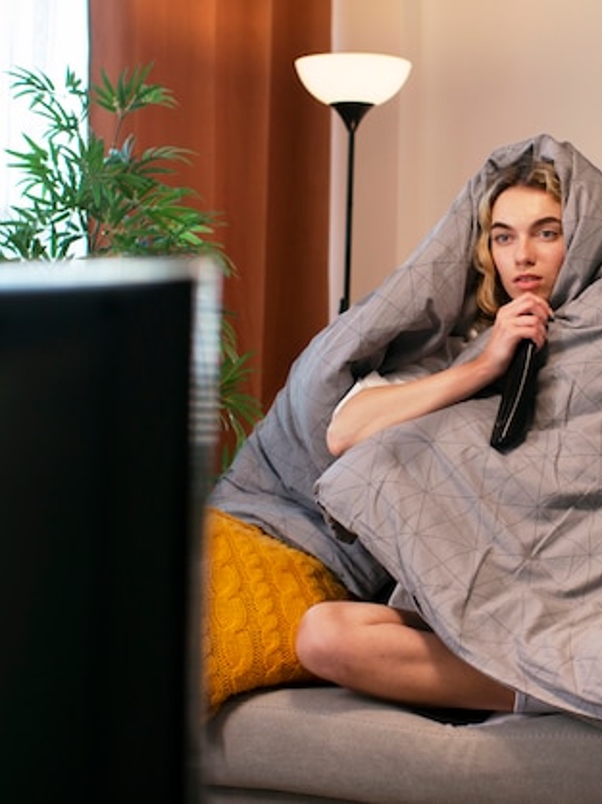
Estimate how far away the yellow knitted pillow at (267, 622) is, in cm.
217.0
